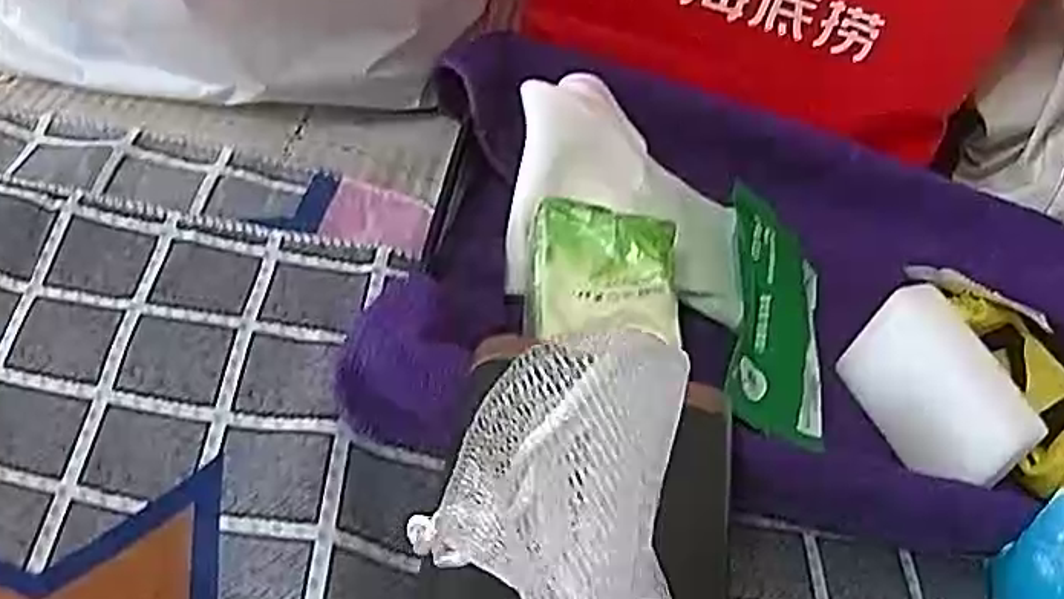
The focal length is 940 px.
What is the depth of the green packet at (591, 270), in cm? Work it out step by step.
Actual span ~ 5.1 cm
Edge pixels: (531, 268), (673, 273)
Apparent span = sqrt((673 - 531)**2 + (273 - 268)**2) = 142 px
Depth = focal length * actual span / apparent span = 940 * 5.1 / 142 = 33.8 cm
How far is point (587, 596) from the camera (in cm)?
14.1
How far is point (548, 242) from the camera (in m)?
0.335
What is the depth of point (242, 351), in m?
0.316
